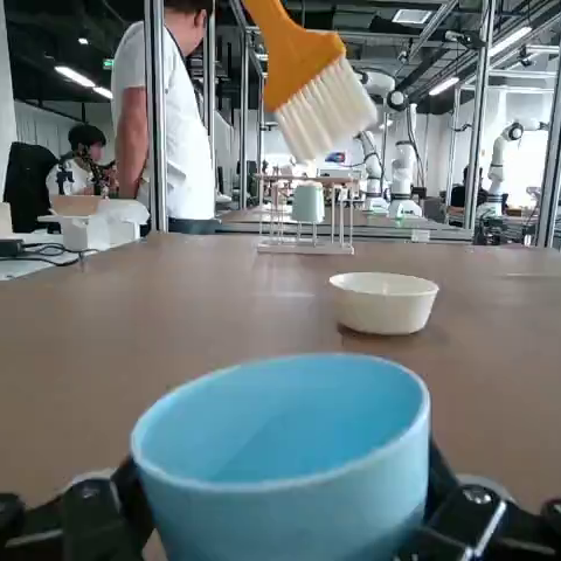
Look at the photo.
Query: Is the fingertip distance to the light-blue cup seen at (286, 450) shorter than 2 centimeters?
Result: yes
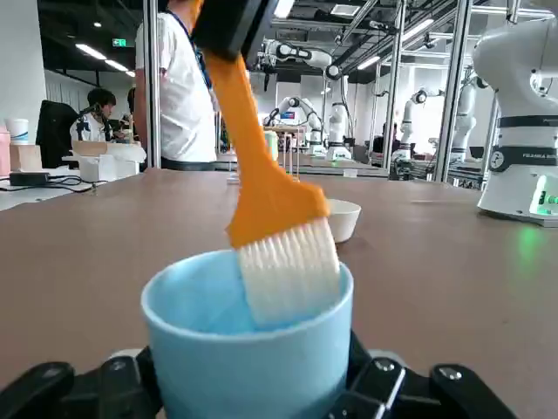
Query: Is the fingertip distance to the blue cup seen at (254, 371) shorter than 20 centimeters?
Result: yes
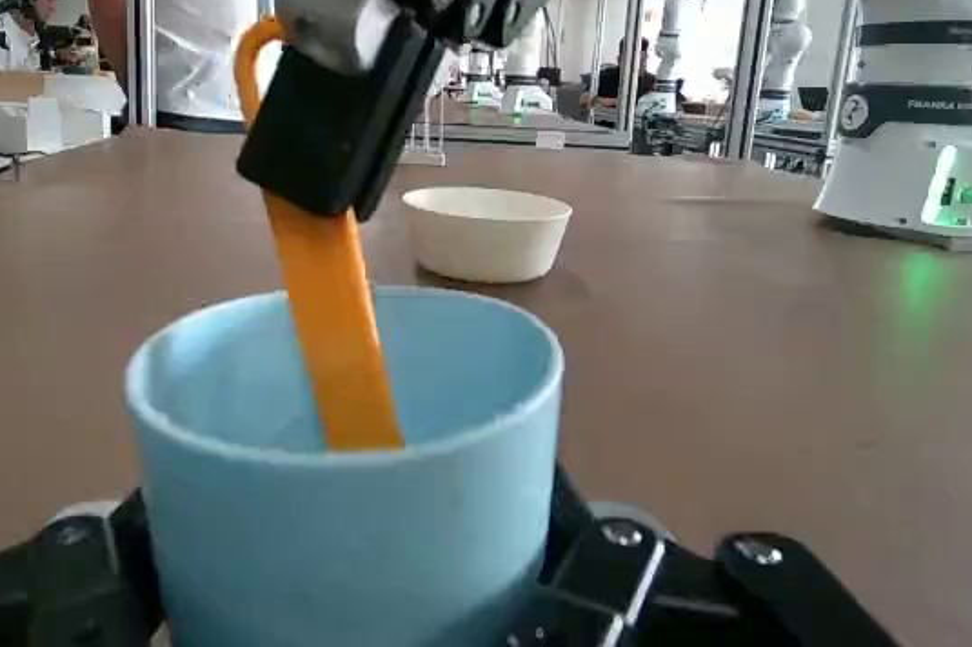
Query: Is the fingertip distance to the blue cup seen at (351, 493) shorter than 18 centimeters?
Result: yes
